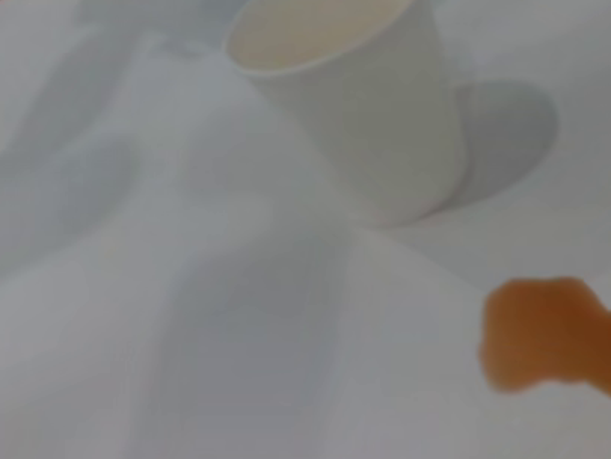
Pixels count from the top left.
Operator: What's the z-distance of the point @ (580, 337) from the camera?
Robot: 10.8 in
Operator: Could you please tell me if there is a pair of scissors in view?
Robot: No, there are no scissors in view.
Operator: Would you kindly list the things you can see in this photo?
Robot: I can see a white cup and a blurry orange object at the right edge, with a white surface marked by soft grey shadows.
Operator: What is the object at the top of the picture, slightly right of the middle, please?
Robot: A white cup.
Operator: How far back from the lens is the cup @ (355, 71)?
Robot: 11.5 in
